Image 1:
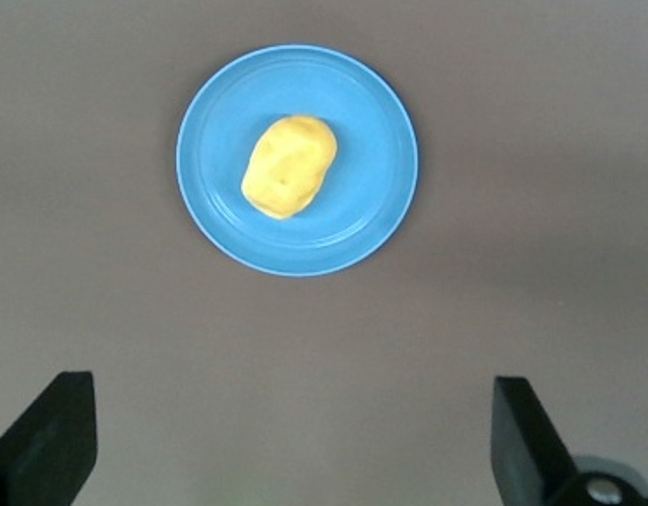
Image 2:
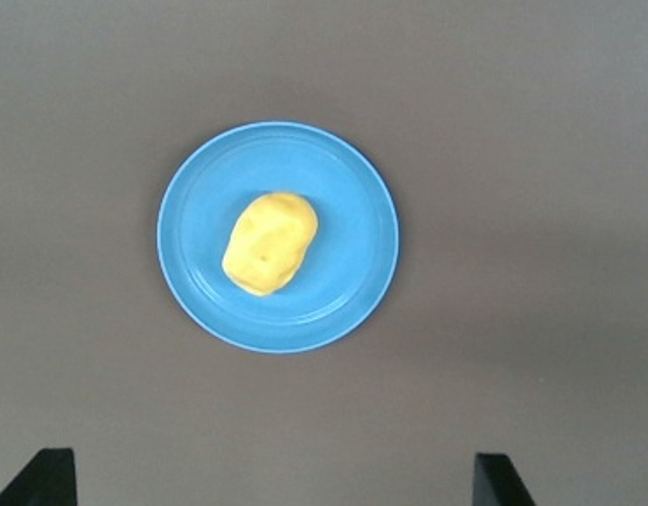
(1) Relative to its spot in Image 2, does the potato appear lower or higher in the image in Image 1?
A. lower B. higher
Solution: B
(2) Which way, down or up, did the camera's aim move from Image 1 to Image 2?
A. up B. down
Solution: A
